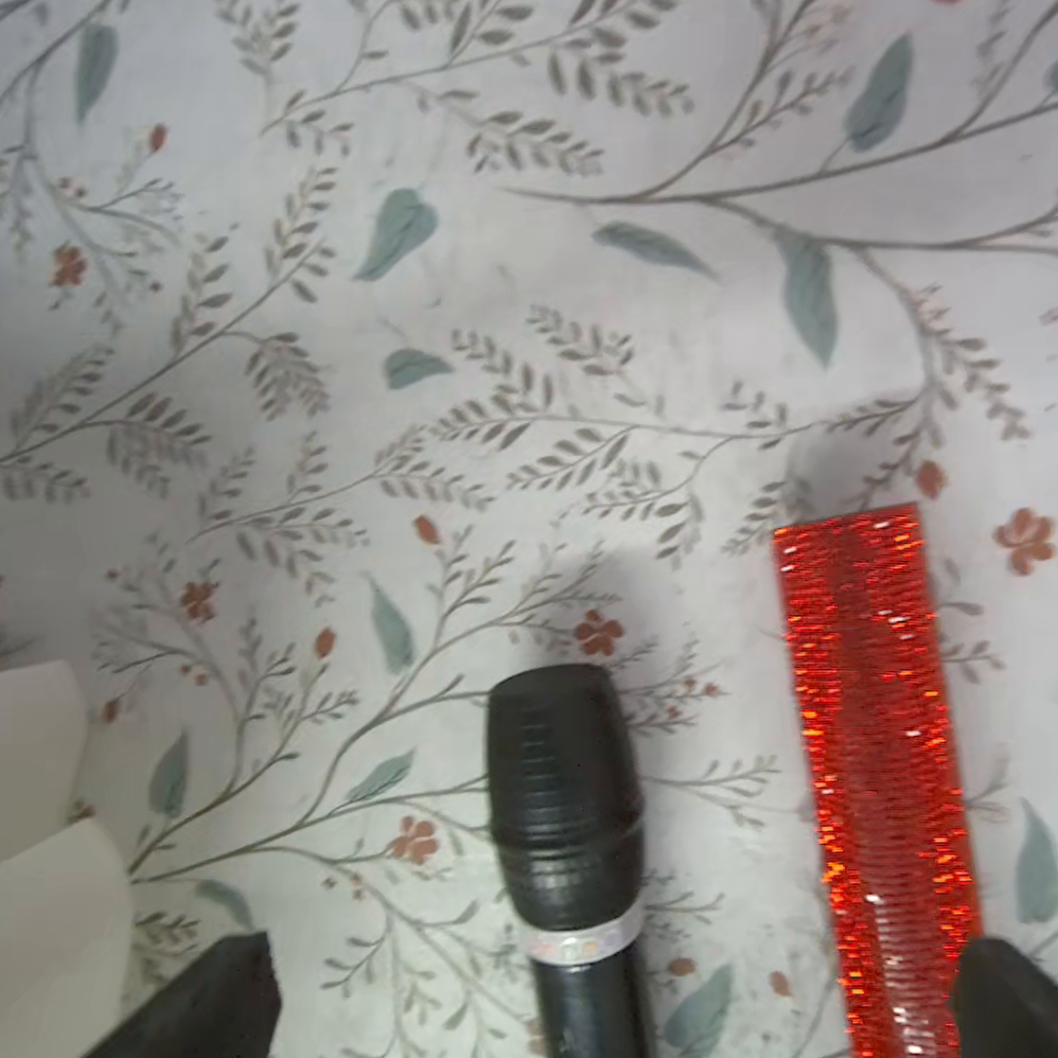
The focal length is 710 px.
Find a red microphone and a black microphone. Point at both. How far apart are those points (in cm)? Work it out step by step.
Red microphone: at (871, 726), depth ≈ 18.7 cm
Black microphone: at (563, 793), depth ≈ 18.8 cm
Offset across the image ≈ 8.3 cm
Depth offset = 18.8 - 18.7 = 0.1 cm
Total distance = √(offset across the image² + depth offset²) = √(8.3² + 0.1²) = 8.3 cm
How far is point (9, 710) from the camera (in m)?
0.22
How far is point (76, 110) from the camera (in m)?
0.24
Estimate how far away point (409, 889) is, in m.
0.24
